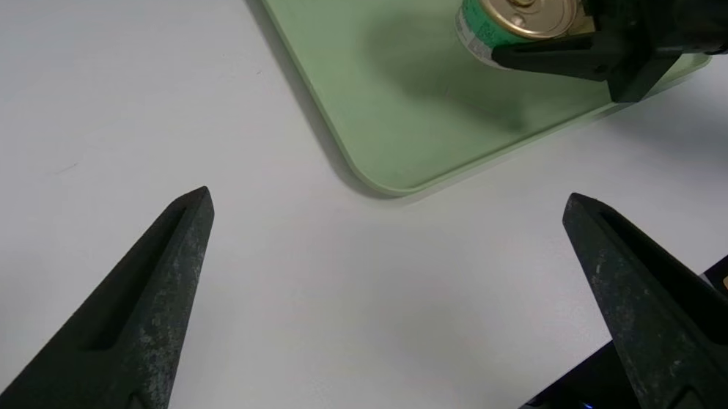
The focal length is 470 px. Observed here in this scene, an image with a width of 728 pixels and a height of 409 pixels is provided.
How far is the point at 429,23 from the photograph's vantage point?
361 mm

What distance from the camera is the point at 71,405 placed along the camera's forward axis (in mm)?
63

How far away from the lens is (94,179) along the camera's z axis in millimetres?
257

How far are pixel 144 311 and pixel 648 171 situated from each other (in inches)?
15.50

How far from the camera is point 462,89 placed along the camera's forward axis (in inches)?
13.63

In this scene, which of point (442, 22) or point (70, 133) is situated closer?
point (70, 133)

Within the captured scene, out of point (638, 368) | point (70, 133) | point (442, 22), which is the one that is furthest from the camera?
point (442, 22)

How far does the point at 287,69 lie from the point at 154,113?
89 mm

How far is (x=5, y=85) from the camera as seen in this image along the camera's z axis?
10.31 inches

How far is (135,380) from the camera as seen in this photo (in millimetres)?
75

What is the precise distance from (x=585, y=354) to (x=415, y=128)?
0.184 meters

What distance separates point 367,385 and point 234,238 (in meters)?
0.110

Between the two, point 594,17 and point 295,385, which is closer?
point 295,385

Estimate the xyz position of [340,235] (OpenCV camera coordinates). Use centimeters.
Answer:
(-1.4, 1.9, 28.4)

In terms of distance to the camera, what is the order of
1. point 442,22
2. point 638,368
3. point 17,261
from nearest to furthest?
point 638,368 → point 17,261 → point 442,22

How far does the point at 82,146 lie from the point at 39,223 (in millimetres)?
48

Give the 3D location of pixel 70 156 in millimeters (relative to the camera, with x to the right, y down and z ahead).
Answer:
(-163, -26, 258)

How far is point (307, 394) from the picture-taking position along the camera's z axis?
247 millimetres

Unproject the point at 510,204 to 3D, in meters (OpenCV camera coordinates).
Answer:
(0.100, 0.001, 0.326)

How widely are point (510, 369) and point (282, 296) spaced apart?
144 mm

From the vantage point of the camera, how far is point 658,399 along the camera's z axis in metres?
0.087

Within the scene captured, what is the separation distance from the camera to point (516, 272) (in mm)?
308
